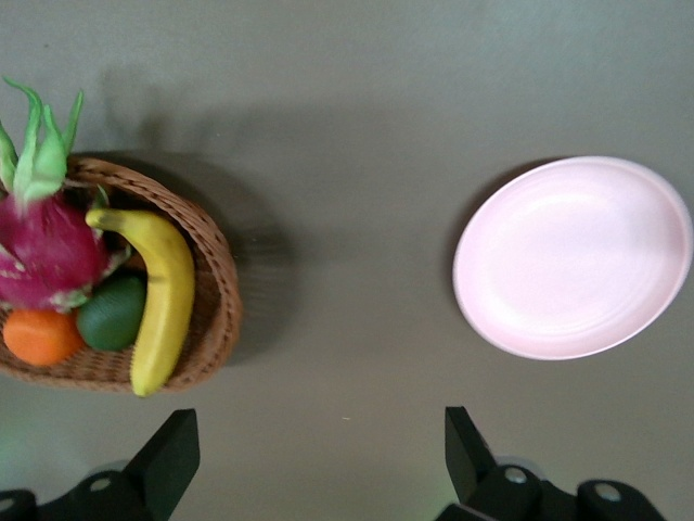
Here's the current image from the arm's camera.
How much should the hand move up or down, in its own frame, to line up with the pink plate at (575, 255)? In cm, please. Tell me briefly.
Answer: Move the gripper 4.0 cm up.
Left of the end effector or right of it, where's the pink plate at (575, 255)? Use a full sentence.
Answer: The pink plate at (575, 255) is positioned to the gripper's right.
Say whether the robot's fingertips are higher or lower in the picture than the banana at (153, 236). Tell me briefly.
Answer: The robot's fingertips are lower in the picture.
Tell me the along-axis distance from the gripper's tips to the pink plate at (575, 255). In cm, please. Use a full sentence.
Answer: The approach depth from the fingertips to the pink plate at (575, 255) is about 22.4 cm.
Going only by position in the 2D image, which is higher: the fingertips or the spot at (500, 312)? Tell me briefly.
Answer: The spot at (500, 312) is higher in the 2D image.
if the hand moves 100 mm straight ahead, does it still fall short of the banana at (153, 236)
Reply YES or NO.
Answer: YES
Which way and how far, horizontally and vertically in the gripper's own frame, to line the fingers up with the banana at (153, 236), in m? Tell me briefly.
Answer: Shift 0.157 m left and 0.059 m up.
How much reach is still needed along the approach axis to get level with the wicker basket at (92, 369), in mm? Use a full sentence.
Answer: Only counting the approach direction, the wicker basket at (92, 369) is forward of the fingertip plane by 281 mm.
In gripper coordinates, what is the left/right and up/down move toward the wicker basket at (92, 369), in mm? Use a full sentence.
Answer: It's 265 mm left and 89 mm down in the gripper's frame.
